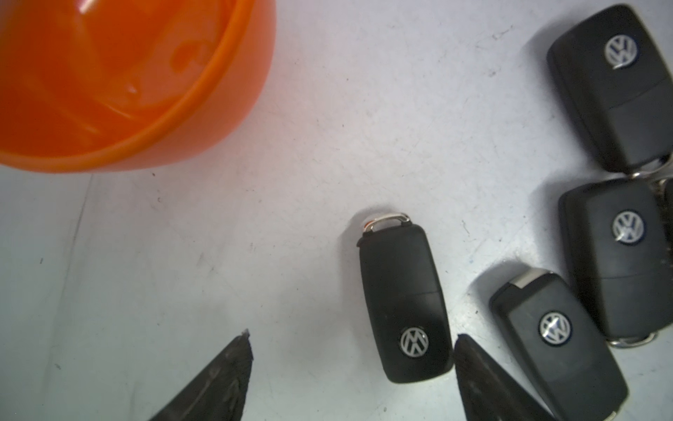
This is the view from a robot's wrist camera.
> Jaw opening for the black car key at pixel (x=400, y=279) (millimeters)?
32 mm
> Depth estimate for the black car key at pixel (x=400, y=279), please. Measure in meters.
0.100 m.
